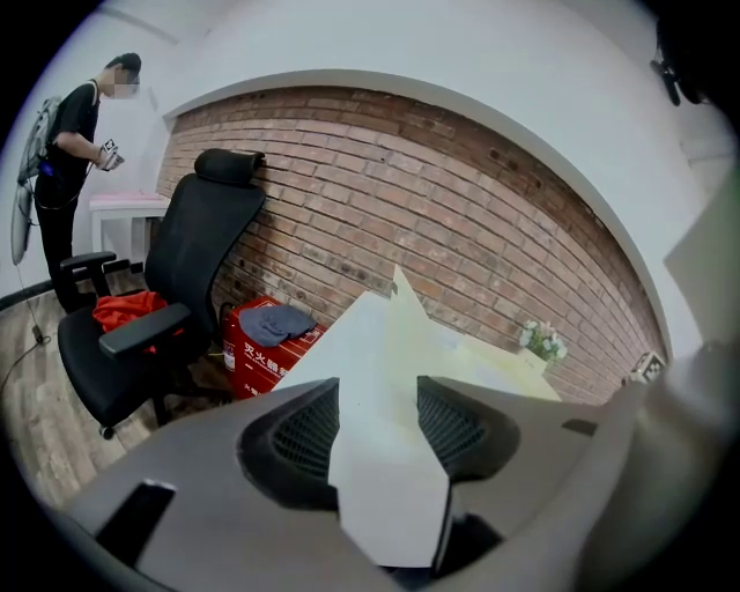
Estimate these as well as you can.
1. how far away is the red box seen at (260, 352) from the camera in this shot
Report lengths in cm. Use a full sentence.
From the lens, the red box seen at (260, 352) is about 55.2 cm away.
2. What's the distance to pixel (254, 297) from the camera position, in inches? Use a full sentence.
The z-distance from the camera to pixel (254, 297) is 29.0 in.
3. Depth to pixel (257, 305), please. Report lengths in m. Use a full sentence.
The distance between the lens and pixel (257, 305) is 0.615 m.
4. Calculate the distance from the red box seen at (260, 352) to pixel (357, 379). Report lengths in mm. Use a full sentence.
The red box seen at (260, 352) and pixel (357, 379) sit about 502 mm from each other.
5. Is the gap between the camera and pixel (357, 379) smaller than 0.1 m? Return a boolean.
false
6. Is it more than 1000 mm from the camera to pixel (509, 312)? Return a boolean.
false
